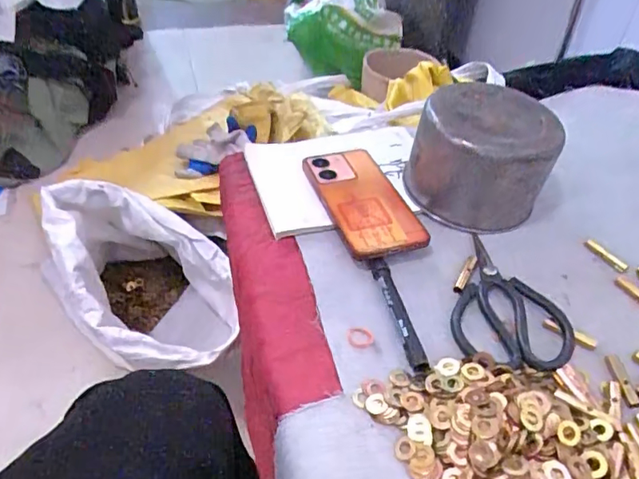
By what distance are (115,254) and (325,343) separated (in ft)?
1.96

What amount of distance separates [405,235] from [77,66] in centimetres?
80.0

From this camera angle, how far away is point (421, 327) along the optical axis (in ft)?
1.42

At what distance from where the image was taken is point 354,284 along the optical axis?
45.5 cm

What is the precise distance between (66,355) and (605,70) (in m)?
0.96

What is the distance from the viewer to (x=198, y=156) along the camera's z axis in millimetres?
972

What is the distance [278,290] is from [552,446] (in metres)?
0.23

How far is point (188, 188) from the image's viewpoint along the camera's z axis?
969mm

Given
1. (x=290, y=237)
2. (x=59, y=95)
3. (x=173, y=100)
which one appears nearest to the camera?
(x=290, y=237)

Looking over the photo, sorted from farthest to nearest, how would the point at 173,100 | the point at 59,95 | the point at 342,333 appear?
the point at 173,100, the point at 59,95, the point at 342,333

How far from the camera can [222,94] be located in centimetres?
118.1

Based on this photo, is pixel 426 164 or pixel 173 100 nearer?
pixel 426 164

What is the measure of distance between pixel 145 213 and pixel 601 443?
58.9cm

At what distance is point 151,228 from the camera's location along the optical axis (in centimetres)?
74.2

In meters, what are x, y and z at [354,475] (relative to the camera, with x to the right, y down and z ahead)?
(0.023, 0.156, 0.353)

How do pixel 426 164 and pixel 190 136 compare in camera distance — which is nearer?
pixel 426 164

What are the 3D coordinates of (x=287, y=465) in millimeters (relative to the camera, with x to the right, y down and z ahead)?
(-21, 152, 358)

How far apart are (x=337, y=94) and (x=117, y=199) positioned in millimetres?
667

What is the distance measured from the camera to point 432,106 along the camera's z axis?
0.49m

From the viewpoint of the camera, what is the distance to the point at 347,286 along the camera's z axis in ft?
1.49

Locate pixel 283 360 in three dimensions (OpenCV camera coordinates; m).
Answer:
(-0.027, 0.093, 0.408)

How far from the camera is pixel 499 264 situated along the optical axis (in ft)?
1.56

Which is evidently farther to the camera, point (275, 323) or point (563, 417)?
point (275, 323)
